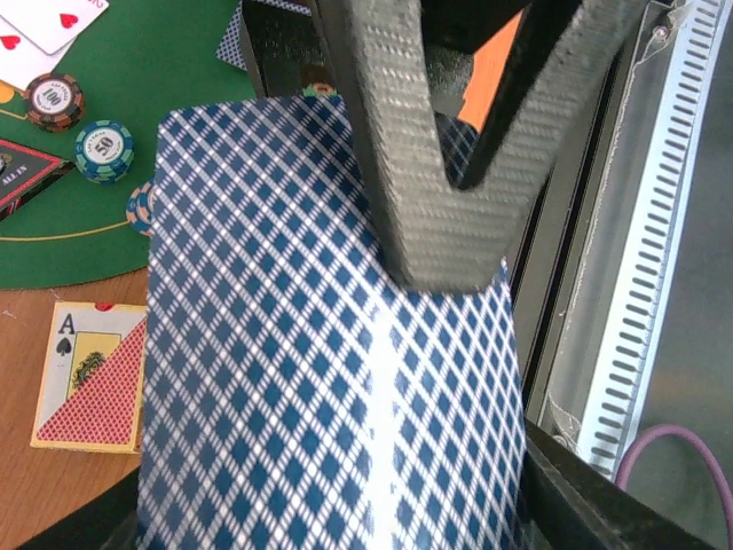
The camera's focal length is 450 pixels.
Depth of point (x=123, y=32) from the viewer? 34.9 cm
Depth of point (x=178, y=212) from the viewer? 7.3 cm
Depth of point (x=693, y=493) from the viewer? 31.5 cm
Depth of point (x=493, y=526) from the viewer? 5.3 cm
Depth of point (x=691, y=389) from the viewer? 32.9 cm
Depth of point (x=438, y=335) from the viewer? 6.6 cm
